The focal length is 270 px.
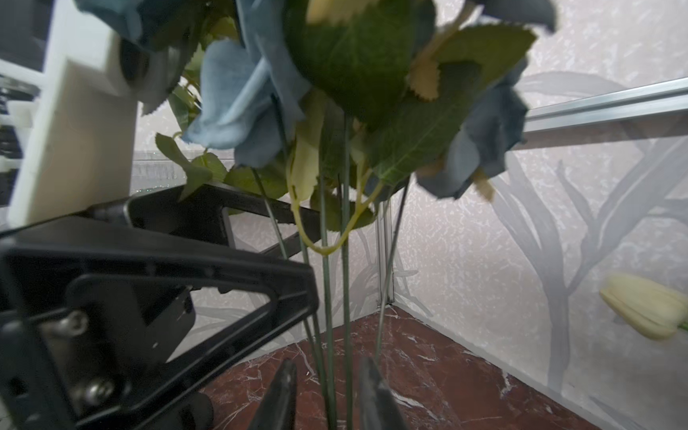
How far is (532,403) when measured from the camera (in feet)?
1.36

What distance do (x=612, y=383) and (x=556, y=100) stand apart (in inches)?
14.77

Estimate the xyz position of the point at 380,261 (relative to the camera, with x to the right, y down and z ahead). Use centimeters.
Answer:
(9.8, 12.1, 75.7)

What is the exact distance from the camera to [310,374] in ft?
1.58

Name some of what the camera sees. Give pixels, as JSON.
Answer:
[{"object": "stems", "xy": [345, 265]}]

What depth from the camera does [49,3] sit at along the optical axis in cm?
8.1

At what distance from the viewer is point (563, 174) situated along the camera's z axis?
0.41 metres

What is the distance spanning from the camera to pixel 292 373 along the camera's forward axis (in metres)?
0.08

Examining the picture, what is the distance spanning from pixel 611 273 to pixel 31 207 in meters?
0.56

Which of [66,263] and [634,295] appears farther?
[634,295]

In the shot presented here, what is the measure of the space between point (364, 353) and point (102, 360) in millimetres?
511

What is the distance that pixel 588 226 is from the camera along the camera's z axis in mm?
397

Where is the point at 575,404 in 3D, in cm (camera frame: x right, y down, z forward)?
(34.8, 26.8, 43.1)

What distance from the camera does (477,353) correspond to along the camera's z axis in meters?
0.53

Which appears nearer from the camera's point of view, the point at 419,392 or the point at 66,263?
the point at 66,263

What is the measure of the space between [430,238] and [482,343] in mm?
219

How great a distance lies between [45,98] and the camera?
0.08 metres

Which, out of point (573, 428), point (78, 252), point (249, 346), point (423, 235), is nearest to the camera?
point (78, 252)
